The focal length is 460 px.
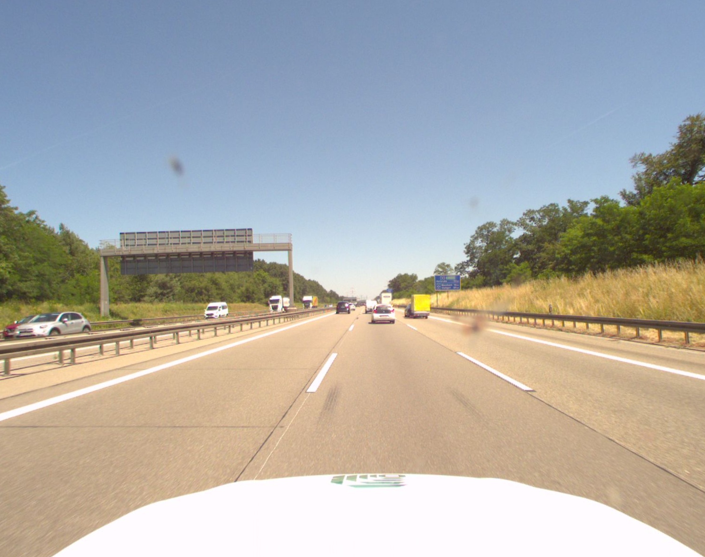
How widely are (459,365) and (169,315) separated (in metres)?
62.0

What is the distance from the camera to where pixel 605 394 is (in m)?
6.95

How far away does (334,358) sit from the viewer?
12.1 meters

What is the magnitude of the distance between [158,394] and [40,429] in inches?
79.7

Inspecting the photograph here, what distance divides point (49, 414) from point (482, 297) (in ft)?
161

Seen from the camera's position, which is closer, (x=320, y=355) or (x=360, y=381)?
(x=360, y=381)

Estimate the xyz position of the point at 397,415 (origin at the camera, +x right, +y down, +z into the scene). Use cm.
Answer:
(58, 176, 585)

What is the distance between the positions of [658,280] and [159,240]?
150 ft

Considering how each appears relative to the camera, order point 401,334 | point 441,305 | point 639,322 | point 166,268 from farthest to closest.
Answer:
point 441,305, point 166,268, point 401,334, point 639,322

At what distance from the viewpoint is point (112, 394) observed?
763 cm

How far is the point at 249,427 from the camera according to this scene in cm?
549

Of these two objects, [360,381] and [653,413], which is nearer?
[653,413]

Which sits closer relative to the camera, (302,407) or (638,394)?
(302,407)

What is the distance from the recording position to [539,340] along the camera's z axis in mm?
16993

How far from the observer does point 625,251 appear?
1540 inches

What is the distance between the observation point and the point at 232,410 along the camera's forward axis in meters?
6.36

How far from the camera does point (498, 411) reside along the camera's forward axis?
236 inches

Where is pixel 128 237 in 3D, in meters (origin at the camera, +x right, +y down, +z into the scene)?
(-24.02, -4.25, 50.16)

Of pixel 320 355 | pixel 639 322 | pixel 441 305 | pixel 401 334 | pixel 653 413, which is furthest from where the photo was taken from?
pixel 441 305

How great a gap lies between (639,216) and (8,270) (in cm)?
5992

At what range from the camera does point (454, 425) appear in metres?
5.40

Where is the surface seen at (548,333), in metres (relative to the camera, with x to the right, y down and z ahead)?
(8.91, 2.49, 20.58)

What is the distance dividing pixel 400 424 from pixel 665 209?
3807cm
